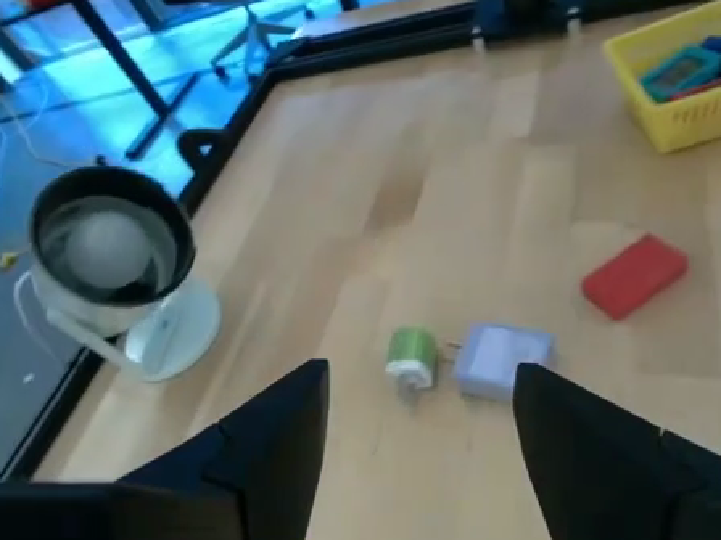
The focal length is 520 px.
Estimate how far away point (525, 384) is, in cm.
9.8
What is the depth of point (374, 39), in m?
0.722
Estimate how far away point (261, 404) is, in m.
0.083
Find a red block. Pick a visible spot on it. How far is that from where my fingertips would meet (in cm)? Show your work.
Where the fingertips would meet: at (420, 384), depth ≈ 11.0 cm
Red block: at (647, 265), depth ≈ 35.1 cm
Ahead = object depth - fingertip depth = 35.1 - 11.0 = 24.1 cm
Right of the fingertips ≈ 17.7 cm
Down from the fingertips ≈ -3.8 cm
Distance = √(ahead² + right² + down²) = √(24.1² + 17.7² + (-3.8)²) = 30.1 cm
